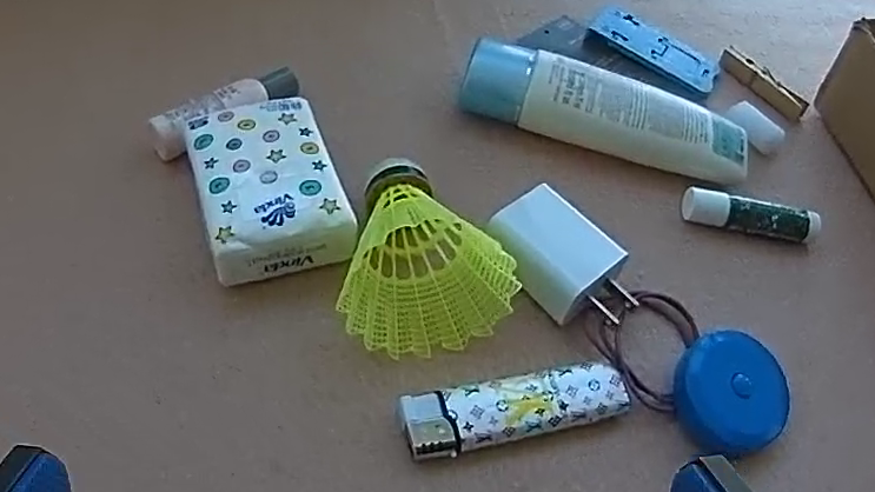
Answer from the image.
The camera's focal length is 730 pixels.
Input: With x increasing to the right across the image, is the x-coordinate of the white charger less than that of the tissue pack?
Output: No
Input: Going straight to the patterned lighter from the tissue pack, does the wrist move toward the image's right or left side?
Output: Right
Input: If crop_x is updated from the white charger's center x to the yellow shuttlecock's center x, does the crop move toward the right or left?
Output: Left
